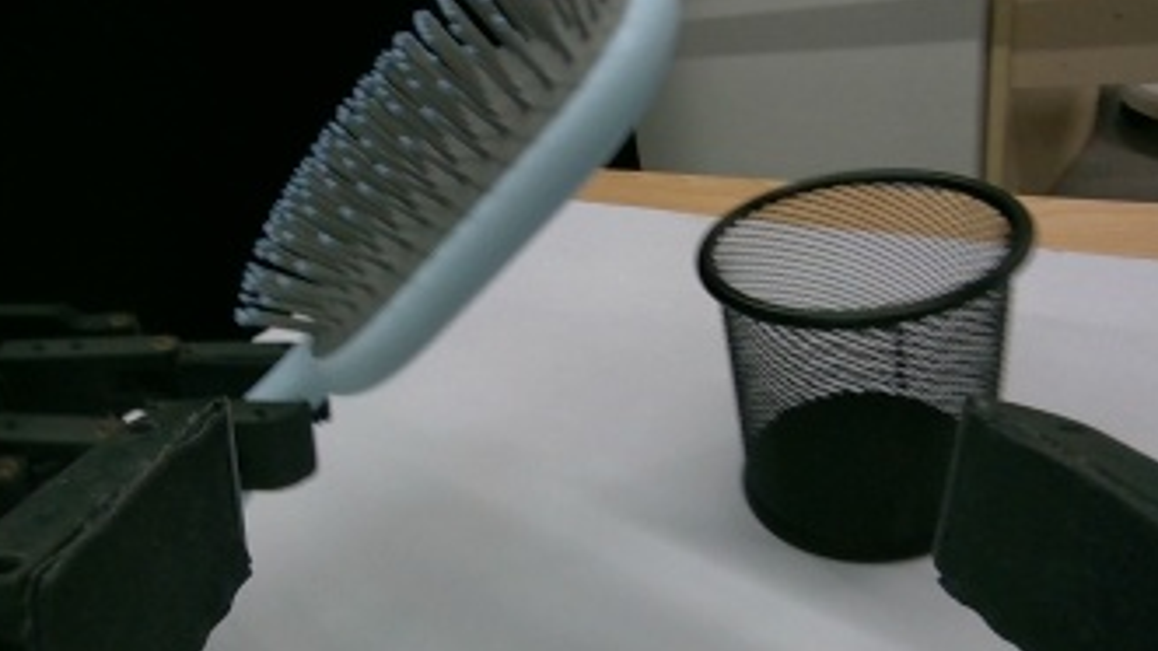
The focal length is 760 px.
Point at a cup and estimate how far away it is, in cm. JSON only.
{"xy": [858, 264], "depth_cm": 25.1}
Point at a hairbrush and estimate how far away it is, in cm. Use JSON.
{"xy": [498, 103], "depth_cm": 15.0}
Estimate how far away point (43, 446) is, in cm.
17.0
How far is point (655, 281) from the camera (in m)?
0.43
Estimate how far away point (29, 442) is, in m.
0.17
